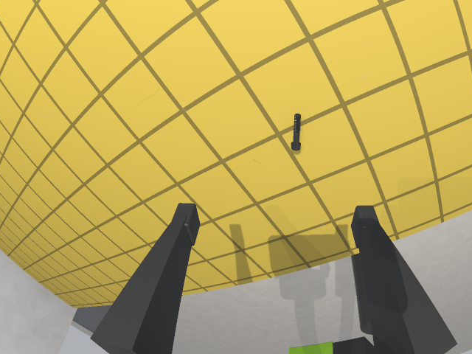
**Camera view: the bolt at 296,133 left or right of the gripper?**
Right

**Side offset from my fingertips to point 403,109 in inches?**
3.9 inches to the right

**Is it a move to the right to line the TCP up with point 125,70?**
No

**Give me the fingertip distance to point 365,5. I need it in inches.**
Around 5.8 inches

